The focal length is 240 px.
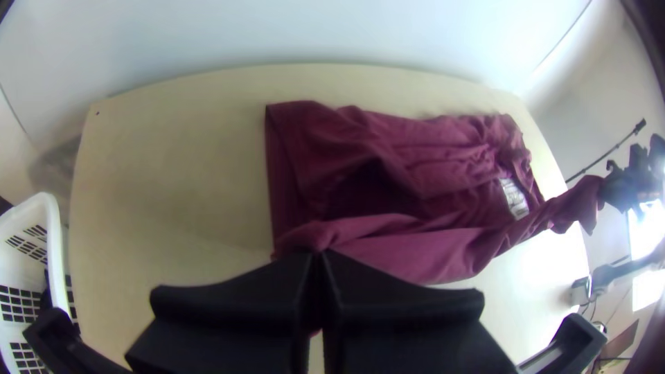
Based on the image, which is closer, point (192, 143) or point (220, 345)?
point (220, 345)

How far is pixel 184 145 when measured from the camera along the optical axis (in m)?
0.251

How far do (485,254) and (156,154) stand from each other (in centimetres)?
44.6

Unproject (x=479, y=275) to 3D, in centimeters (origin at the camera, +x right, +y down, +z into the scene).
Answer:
(22.3, 11.5, 25.6)

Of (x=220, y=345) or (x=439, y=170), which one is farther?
(x=439, y=170)

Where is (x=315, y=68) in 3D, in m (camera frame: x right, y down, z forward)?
(0.000, -0.200, 0.353)

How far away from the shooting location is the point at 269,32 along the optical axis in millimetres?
361

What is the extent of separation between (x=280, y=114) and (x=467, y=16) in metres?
0.564

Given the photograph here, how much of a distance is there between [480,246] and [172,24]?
57.8 centimetres

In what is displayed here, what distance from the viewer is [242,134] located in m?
0.274

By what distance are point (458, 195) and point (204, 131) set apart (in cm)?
34.3

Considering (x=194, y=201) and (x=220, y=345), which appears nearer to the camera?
(x=220, y=345)

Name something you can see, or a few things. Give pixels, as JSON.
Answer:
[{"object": "white slatted basket", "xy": [52, 228]}, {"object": "shirt", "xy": [430, 245]}]

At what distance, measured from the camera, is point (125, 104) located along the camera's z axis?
0.834 feet

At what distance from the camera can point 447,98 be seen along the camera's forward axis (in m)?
0.417

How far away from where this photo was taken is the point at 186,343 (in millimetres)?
36

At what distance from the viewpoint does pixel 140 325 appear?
6.36 inches

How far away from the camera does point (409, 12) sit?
376 millimetres
